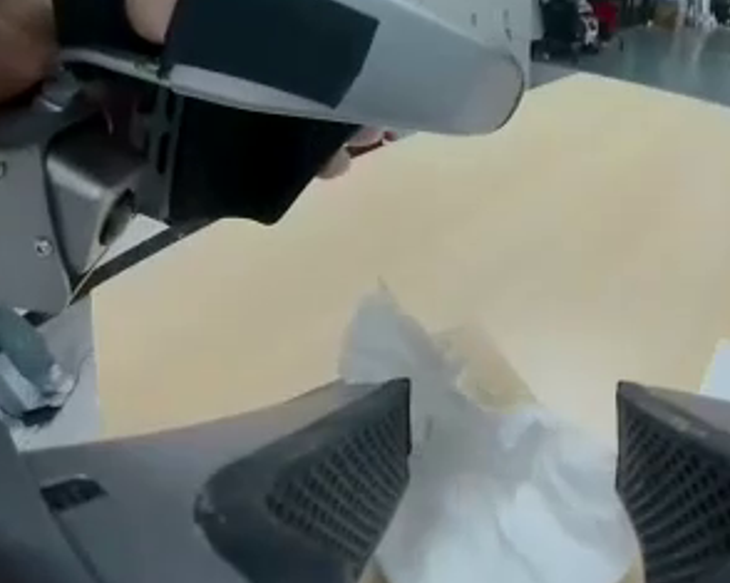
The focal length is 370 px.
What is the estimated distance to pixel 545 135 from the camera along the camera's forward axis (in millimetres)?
455

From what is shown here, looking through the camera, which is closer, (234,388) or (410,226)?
(234,388)

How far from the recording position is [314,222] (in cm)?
42.4

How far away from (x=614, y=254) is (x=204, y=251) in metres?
0.419

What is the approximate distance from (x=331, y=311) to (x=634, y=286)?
25.1 cm

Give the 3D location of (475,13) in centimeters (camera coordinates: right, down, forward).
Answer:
(44.6, -135.0, 148.1)

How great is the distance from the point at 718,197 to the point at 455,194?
311mm

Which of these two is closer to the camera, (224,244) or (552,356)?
(552,356)

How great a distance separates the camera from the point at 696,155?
345 millimetres

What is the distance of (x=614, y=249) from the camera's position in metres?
0.287

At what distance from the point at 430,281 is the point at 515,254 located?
80 mm

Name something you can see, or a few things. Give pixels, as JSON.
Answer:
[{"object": "crumpled white tissue", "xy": [492, 519]}]

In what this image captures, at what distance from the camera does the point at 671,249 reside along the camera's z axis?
0.264 meters

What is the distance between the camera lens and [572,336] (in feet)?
0.810

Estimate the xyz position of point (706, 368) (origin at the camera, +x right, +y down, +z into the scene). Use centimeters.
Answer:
(22.2, 6.6, 19.0)

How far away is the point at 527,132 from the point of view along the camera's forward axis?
0.471 m

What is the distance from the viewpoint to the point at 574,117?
1.574ft

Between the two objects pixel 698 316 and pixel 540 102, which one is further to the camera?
pixel 540 102
